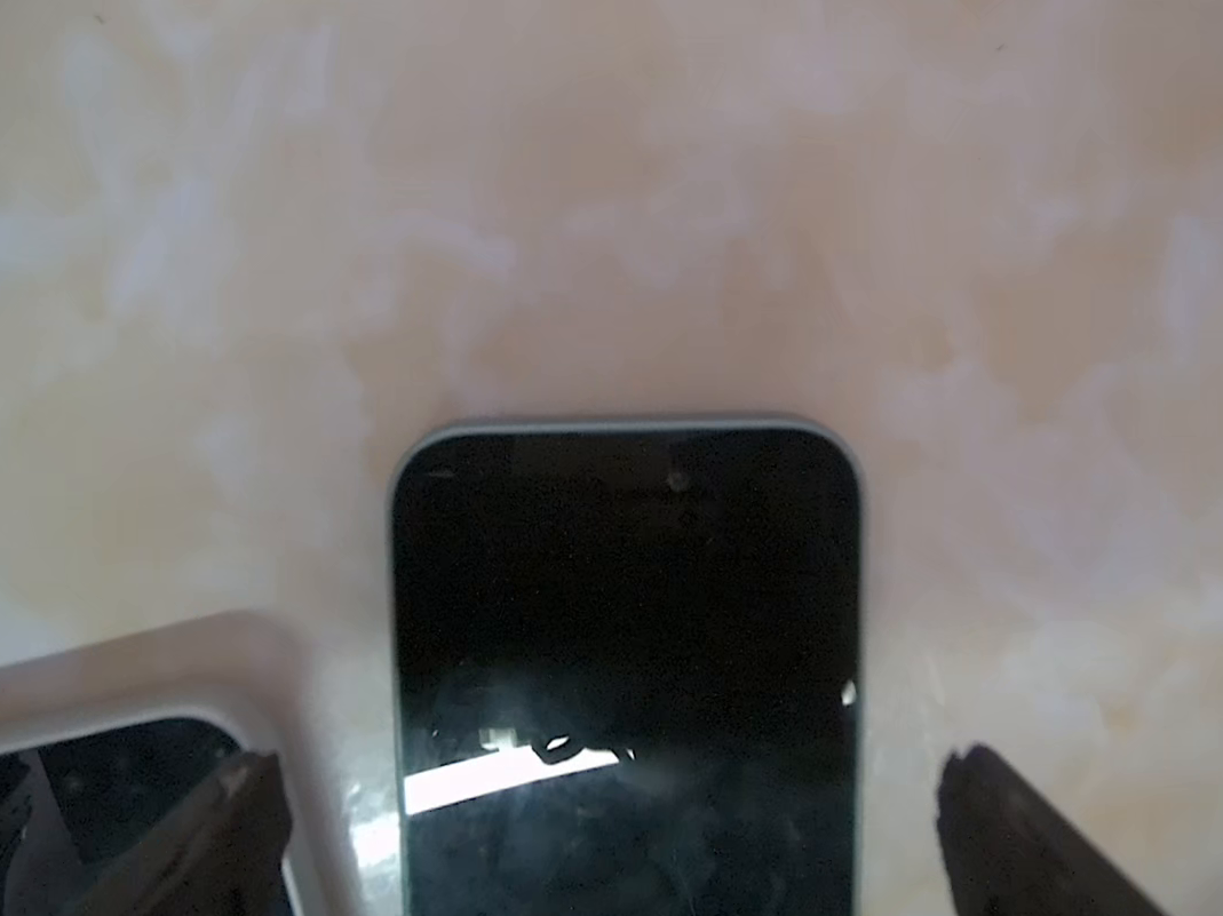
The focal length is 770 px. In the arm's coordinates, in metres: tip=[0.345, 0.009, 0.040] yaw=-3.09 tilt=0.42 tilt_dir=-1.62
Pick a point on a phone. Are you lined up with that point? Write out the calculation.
Phone: at (626, 571)
Where the gripper would land: (602, 691)
Error right in the picture ~ 0.004 m
Error up in the picture ~ 0.018 m
Picture right, in the arm's axes = (cos(yaw), sin(yaw)) = (cos(-3.09), sin(-3.09)) = (-0.999, -0.052)
Picture up, in the arm's axes = (-sin(yaw), cos(yaw)) = (0.052, -0.999)
Move = error right * picture right + error up * picture up = 0.004 * (-0.999, -0.052) + 0.018 * (0.052, -0.999) = (-0.003, -0.018) m
New position = tip + move = (0.345, 0.009) + (-0.003, -0.018) = (0.342, -0.009) m
Length of the move = sqrt((-0.003)**2 + (-0.018)**2) = 0.018 m
Lined up (within 0.02 m)? 0.018 < 0.02, so yes
